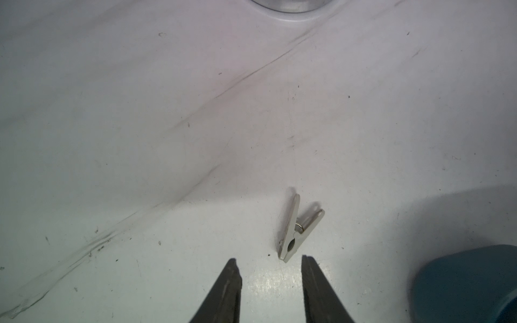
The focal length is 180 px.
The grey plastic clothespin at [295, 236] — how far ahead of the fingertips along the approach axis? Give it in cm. Approx. 5.4 centimetres.
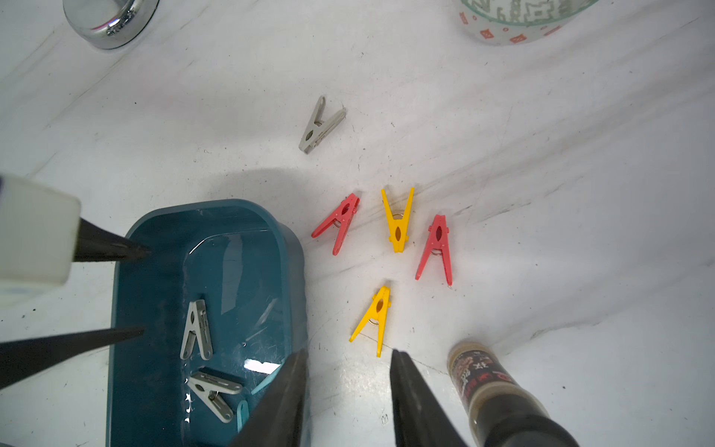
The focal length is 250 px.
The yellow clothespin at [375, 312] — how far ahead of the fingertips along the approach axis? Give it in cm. Approx. 10.1 centimetres.
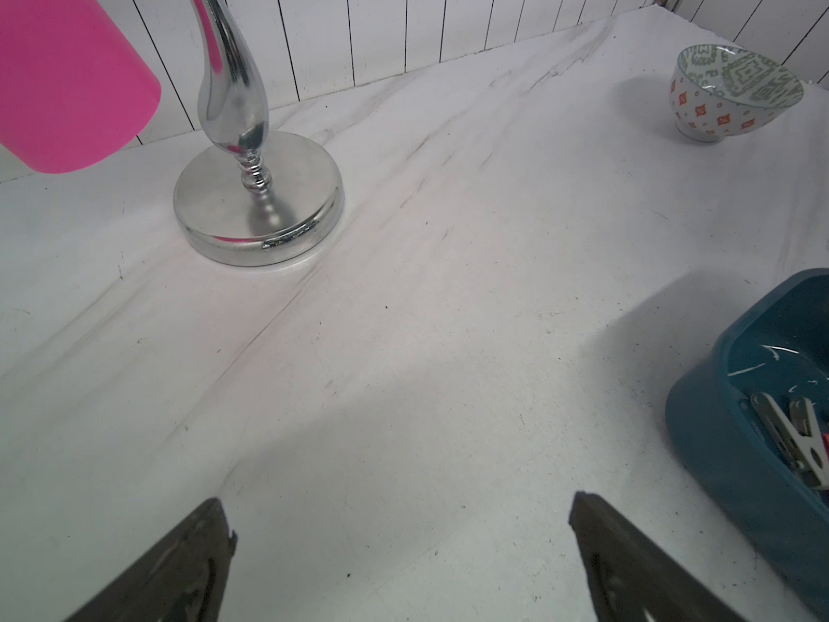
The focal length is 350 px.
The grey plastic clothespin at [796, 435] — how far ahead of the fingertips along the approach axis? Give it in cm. Approx. 10.3 centimetres.
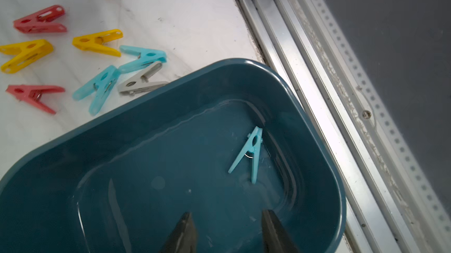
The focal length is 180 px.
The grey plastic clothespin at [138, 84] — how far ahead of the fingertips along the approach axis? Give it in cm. Approx. 13.4 centimetres.
